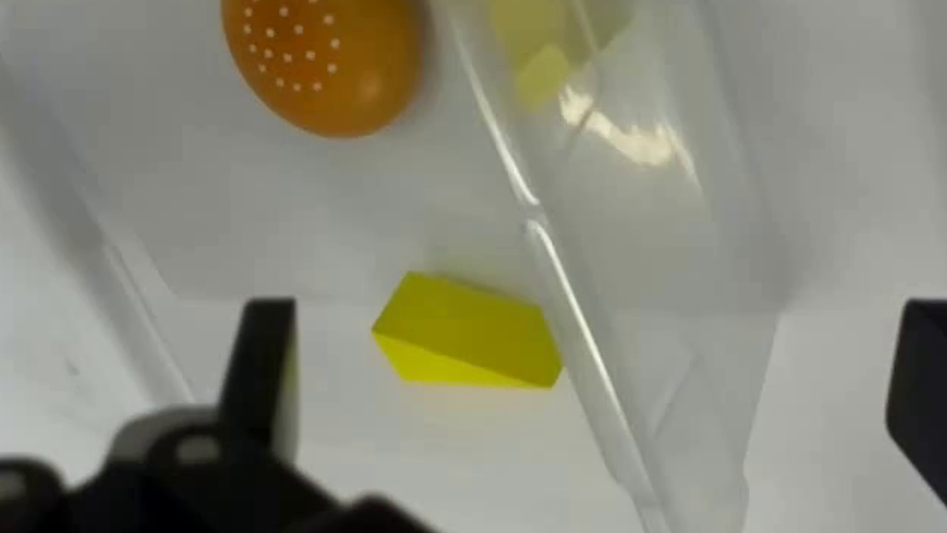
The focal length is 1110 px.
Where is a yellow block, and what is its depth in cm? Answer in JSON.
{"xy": [459, 335], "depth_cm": 37.9}
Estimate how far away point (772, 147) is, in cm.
29.0
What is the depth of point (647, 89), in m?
0.302
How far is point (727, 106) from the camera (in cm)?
29.1
